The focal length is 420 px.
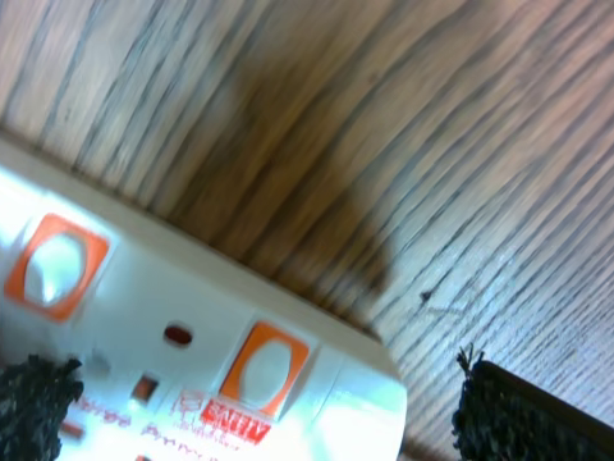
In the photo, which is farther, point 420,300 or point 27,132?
point 420,300

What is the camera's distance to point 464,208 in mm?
117

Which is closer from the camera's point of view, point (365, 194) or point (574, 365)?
point (365, 194)

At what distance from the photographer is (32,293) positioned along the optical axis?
0.086 metres

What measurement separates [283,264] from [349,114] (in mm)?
44

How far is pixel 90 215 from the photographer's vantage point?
0.294 ft

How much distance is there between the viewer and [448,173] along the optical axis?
0.113 metres

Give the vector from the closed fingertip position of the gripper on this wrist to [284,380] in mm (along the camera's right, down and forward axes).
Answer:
(4, 2, 7)

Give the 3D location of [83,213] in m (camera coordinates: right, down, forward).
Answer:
(-0.050, -0.004, 0.089)

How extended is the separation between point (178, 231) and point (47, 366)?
44 millimetres

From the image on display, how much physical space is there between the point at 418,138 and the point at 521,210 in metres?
0.036

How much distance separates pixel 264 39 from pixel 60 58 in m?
0.049

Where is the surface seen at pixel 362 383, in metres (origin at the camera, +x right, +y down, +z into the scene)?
(0.014, 0.039, 0.107)

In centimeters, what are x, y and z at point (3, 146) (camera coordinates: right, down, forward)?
(-7.2, -2.0, 9.2)

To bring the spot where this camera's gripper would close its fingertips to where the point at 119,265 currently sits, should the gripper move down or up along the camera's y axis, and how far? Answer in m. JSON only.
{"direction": "up", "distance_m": 0.026}

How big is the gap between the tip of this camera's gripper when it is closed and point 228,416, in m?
0.017

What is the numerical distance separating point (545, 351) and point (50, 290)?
0.142 meters

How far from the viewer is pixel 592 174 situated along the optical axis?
0.118m

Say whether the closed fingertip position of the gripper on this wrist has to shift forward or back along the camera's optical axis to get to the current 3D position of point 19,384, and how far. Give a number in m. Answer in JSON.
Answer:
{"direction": "back", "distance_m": 0.022}

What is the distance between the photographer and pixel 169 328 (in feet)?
0.308

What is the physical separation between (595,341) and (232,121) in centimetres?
12.9

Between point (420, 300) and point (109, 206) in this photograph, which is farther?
point (420, 300)

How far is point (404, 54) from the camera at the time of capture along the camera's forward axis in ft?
0.334

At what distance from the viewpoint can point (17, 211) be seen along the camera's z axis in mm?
84

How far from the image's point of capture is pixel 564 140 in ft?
0.373
